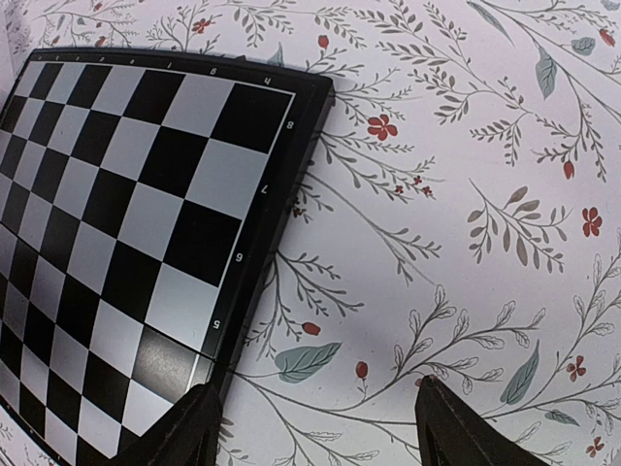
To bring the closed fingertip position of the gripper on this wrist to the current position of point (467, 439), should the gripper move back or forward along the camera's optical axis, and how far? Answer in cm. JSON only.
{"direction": "back", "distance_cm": 3.4}

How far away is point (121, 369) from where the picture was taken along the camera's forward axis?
14.1 centimetres

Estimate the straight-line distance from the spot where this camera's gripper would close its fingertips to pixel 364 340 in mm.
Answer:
56

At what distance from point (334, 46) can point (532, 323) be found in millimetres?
180

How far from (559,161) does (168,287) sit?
21.0cm

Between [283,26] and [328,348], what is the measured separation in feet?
0.588

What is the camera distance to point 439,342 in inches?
5.51

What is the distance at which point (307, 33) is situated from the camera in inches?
6.64

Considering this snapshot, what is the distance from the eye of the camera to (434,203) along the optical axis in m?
0.148

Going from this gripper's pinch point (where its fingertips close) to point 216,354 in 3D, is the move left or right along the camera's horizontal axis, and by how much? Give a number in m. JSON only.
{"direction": "left", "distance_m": 0.044}

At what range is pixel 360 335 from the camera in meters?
0.145

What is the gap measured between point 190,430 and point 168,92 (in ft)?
0.522

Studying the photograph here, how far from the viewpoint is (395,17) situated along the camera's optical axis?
0.163m

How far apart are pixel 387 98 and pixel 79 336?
0.211 meters

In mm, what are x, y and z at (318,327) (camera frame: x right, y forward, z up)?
(3, 148, -44)

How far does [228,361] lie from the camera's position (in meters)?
0.137

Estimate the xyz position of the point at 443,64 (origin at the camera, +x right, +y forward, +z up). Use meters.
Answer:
(0.072, 0.156, 0.091)

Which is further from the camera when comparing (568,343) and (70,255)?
(70,255)

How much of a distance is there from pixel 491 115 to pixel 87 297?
0.236m

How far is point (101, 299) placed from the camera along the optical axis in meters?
0.147

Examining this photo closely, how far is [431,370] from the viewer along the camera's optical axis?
0.139m

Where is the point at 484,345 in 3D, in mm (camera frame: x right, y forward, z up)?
(82, 136, -54)

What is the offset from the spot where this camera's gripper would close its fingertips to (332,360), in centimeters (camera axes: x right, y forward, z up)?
(0.8, 5.2, -0.8)

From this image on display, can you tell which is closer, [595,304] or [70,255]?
[595,304]
